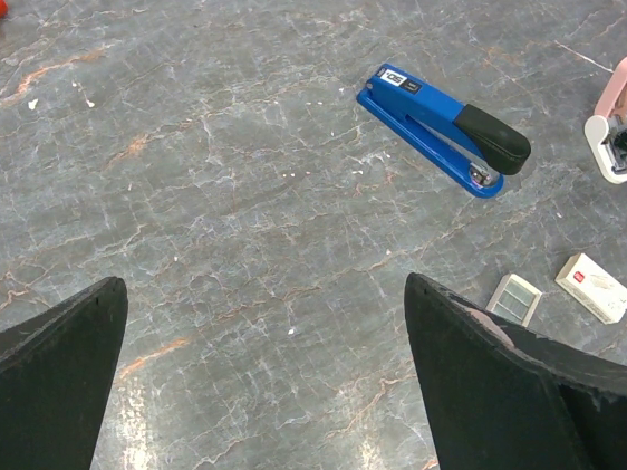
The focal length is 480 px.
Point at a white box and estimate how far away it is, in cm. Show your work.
Pixel: (586, 280)
Edge pixels: (566, 265), (624, 313)
Span in pixels = sqrt((624 - 566)**2 + (313 - 265)**2) = 75 px
True span ~ 6.0 cm
Depth = focal length * true span / span in pixels = 480 * 6.0 / 75 = 38.4 cm
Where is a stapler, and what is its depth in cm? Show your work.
Pixel: (468, 142)
Edge pixels: (378, 69), (509, 174)
Span in pixels = sqrt((509 - 378)**2 + (174 - 69)**2) = 168 px
True span ~ 14.1 cm
Depth = focal length * true span / span in pixels = 480 * 14.1 / 168 = 40.3 cm
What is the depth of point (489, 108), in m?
0.460
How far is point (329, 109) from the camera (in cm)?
43.9
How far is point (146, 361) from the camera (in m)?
0.354
